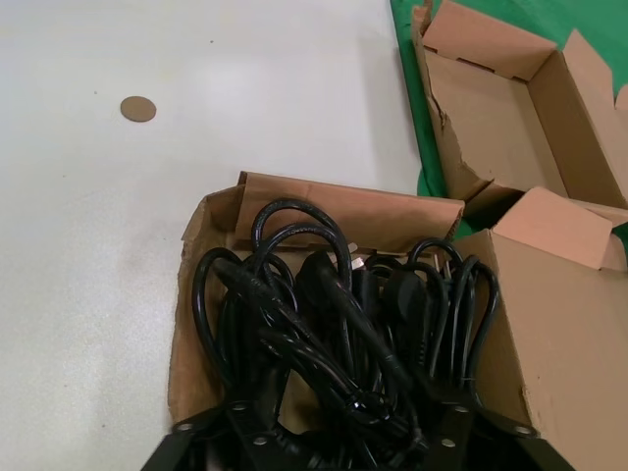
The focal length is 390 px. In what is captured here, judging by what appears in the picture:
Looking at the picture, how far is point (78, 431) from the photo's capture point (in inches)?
8.08

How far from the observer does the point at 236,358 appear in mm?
204

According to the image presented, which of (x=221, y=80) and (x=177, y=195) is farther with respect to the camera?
(x=221, y=80)

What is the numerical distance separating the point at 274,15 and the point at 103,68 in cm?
19.0

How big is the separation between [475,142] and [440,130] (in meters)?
0.078

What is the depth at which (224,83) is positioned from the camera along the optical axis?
1.125 feet

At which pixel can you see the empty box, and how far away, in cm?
(500,118), 45.4 cm

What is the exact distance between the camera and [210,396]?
0.213 m

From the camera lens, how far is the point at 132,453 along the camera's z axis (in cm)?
20.9

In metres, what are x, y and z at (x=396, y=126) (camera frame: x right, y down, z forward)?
(0.083, -0.115, 0.394)

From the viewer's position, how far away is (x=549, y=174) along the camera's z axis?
44.1 cm

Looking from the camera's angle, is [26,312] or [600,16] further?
[600,16]

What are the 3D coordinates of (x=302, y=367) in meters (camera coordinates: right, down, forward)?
(-0.005, 0.049, 0.145)

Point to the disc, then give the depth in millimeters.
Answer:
[138,109], 302 millimeters

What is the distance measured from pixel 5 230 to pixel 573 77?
577 mm

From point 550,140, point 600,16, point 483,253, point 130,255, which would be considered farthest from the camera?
point 600,16

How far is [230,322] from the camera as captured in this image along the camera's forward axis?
0.689ft

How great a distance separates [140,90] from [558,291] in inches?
15.51

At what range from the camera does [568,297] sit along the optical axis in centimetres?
33.9
